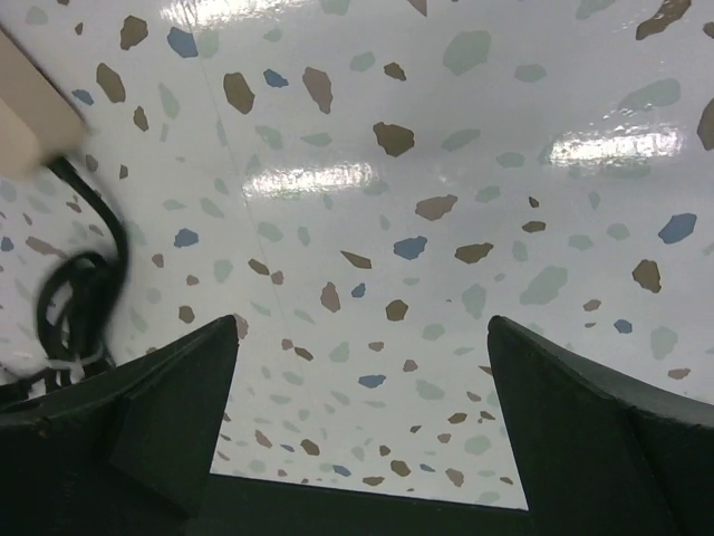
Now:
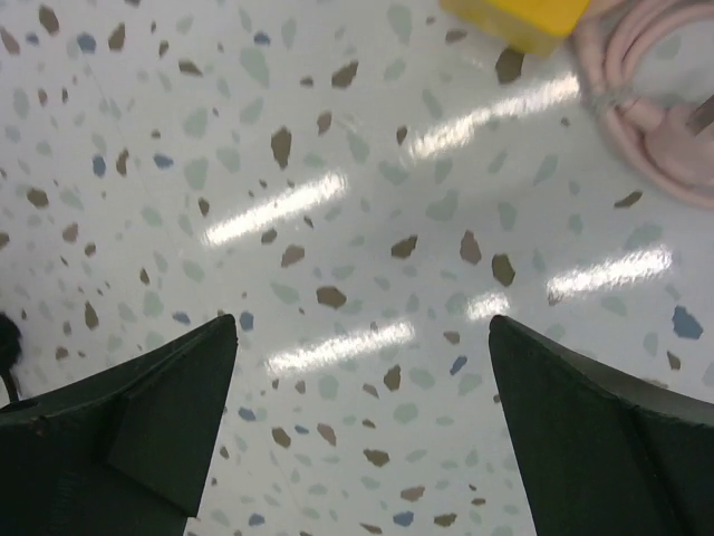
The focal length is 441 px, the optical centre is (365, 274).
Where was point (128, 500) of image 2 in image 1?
on the gripper
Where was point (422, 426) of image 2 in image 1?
[487, 80]
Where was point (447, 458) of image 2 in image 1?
[511, 147]
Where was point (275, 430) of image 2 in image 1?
[229, 77]
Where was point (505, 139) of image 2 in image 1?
out of view
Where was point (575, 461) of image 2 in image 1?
on the gripper
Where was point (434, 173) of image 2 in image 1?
out of view
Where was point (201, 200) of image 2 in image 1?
out of view
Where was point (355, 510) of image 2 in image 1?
[338, 230]
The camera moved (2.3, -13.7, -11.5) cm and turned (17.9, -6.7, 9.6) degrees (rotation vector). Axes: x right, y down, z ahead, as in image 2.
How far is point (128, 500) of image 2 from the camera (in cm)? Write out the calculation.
In image 1: it moves with the camera, so can't triangulate
Depth by eye: about 8.2 cm
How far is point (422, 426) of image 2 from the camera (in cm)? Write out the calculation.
In image 1: (487, 80)
Lens distortion: small
Without the rotation = (487, 80) rotated by (-17.9, 6.7, -9.6) degrees = (509, 204)
Parallax in y = 204 - 426 = -222 px
Pixels from centre = 204 - 274 = -70 px
Depth = (focal length * move down - pixels from centre * move ahead) / parallax = (441 * (-13.7) - (-70) * (-11.5)) / (-222) = (-6041.7 - 805) / (-222) = -6846.7 / (-222) = 30.8 cm
